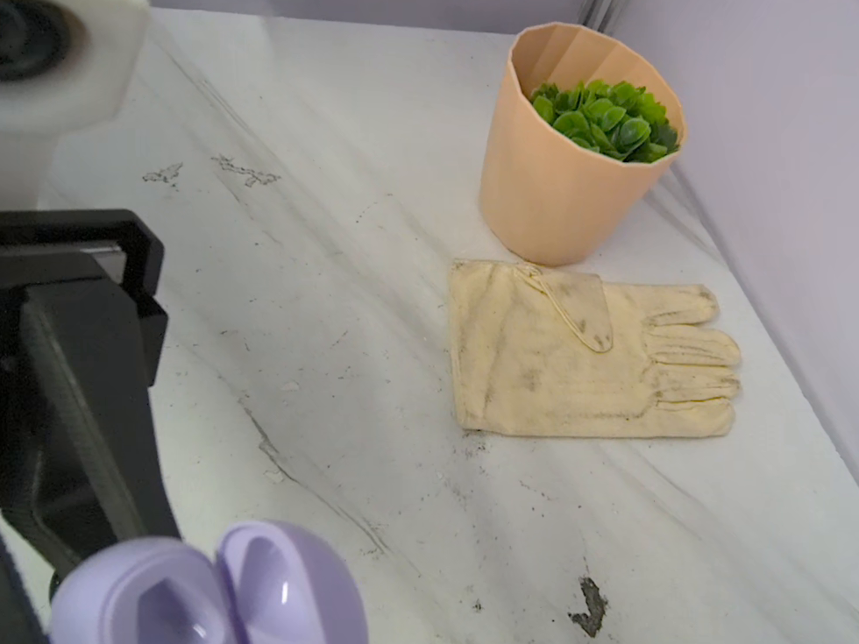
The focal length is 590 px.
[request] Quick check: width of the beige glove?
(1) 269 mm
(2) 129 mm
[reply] 2
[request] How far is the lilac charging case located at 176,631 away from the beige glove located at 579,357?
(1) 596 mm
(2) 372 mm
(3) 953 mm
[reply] 2
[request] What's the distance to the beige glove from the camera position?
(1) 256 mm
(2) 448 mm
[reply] 2
